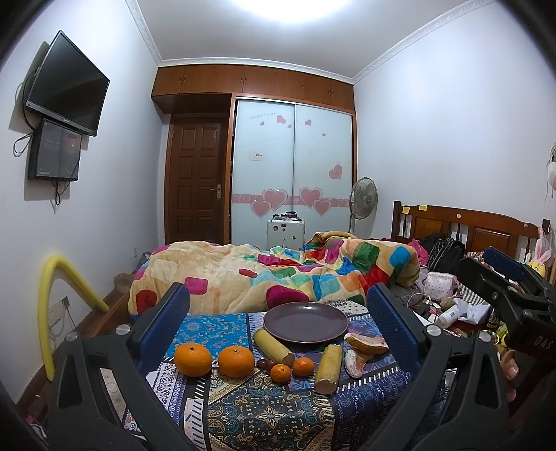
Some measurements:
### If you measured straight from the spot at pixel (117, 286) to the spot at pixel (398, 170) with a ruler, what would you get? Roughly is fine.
2.8 m

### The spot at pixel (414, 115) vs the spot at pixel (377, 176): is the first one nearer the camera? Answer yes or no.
yes

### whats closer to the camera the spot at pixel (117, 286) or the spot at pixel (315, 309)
the spot at pixel (315, 309)

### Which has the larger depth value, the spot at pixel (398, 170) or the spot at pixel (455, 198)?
the spot at pixel (398, 170)

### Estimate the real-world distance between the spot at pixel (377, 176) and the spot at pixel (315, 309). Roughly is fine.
2.0 m

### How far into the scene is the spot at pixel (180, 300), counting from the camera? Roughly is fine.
0.1 m

